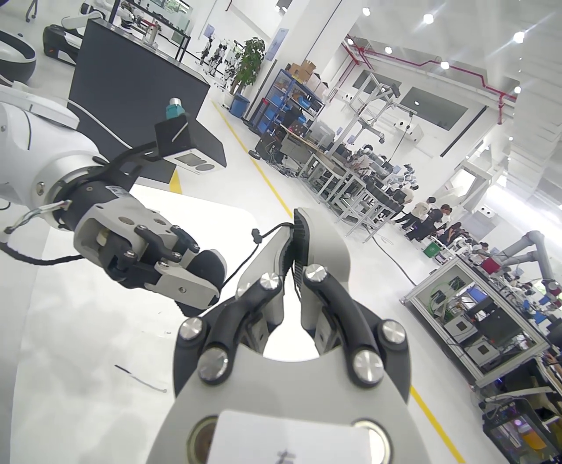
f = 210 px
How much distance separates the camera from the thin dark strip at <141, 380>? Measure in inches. 12 in
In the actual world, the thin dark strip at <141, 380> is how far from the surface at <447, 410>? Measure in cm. 263 cm
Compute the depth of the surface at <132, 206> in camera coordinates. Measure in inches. 7 in
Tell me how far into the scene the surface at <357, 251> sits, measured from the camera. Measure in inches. 137 in
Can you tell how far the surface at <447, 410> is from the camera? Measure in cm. 168 cm
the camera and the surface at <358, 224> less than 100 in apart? nope
